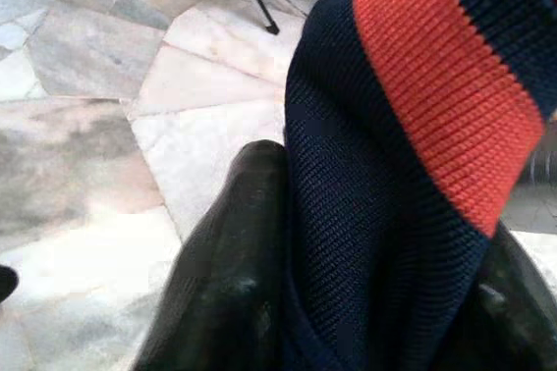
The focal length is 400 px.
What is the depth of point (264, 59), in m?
1.042
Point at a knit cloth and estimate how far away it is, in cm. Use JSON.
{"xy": [433, 67], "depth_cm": 5.6}
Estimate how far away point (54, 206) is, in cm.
78.2
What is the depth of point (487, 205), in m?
0.056
